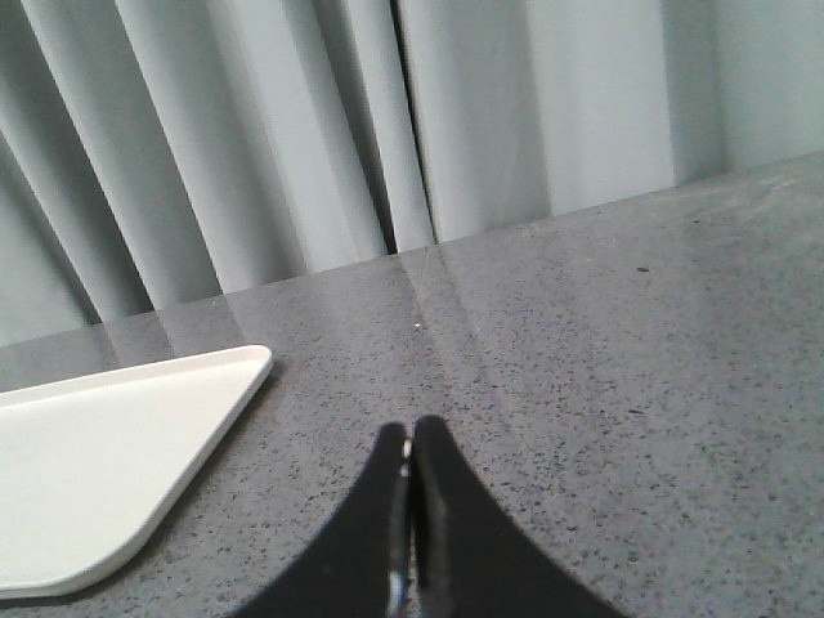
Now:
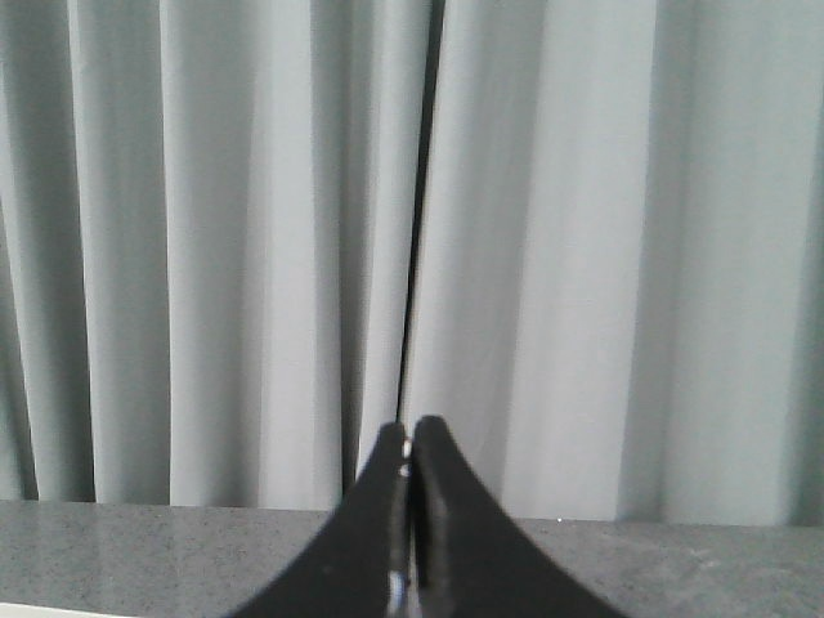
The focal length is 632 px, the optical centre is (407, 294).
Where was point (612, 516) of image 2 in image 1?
[670, 182]
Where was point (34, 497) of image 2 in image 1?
[98, 322]
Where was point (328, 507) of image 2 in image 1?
[373, 256]
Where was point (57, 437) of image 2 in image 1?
[96, 258]
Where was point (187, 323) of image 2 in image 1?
[170, 100]
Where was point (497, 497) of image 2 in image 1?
[545, 206]
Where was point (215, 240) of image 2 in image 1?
out of view
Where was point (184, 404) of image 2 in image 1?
[199, 189]
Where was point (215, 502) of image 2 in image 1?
[264, 282]
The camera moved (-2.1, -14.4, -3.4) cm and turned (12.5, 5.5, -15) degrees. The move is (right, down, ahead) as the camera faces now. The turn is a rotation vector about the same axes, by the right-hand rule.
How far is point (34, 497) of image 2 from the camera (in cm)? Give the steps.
Match in image 1: (98, 322)
Lens distortion: small
Corrected for the turn = (98, 322) rotated by (-12.5, -5.5, 15) degrees = (-3, 371)
Shift in y = 371 - 497 = -126 px
Pixels from centre = 371 - 294 = 77 px
Depth = (focal length * move down - pixels from centre * move ahead) / shift = (632 * (-14.4) - 77 * (-3.4)) / (-126) = (-9100.8 - (-261.8)) / (-126) = -8839 / (-126) = 70.2 cm
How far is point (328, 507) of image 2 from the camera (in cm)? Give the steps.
Match in image 1: (373, 256)
Lens distortion: small
Corrected for the turn = (373, 256) rotated by (-12.5, -5.5, 15) degrees = (305, 378)
Shift in y = 378 - 507 = -129 px
Pixels from centre = 378 - 294 = 84 px
Depth = (focal length * move down - pixels from centre * move ahead) / shift = (632 * (-14.4) - 84 * (-3.4)) / (-129) = (-9100.8 - (-285.6)) / (-129) = -8815.2 / (-129) = 68.3 cm
